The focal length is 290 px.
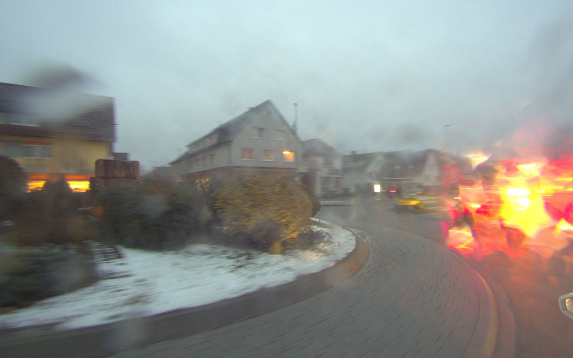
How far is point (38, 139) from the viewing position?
2715cm

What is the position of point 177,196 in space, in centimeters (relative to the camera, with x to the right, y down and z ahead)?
(-234, 30, 618)

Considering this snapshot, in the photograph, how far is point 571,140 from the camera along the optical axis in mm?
27401

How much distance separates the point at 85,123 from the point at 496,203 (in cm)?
3451

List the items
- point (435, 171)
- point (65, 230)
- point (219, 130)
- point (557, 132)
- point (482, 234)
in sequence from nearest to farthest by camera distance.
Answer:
point (65, 230) < point (482, 234) < point (557, 132) < point (219, 130) < point (435, 171)

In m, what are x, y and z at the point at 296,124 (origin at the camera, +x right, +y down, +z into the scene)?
(0.64, -4.68, 25.34)

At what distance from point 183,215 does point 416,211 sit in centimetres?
1706

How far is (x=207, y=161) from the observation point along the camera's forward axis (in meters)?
44.3

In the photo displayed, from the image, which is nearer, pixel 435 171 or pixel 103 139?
pixel 103 139

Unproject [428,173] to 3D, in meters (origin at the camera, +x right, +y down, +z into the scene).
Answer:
(30.89, -1.66, 64.84)

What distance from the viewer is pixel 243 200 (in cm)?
575

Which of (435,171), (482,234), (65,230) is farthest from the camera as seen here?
(435,171)

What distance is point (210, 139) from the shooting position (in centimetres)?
4399

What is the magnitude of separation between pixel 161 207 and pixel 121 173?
12.3ft

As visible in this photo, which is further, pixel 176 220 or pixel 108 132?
pixel 108 132

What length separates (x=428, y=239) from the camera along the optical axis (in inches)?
320

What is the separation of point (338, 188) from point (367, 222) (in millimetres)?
35947

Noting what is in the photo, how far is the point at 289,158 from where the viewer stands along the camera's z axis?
40857mm

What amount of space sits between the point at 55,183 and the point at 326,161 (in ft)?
135

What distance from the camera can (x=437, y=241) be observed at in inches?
311

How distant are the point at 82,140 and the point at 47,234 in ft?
95.7

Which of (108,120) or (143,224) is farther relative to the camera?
(108,120)

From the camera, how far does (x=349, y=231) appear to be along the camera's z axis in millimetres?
8305
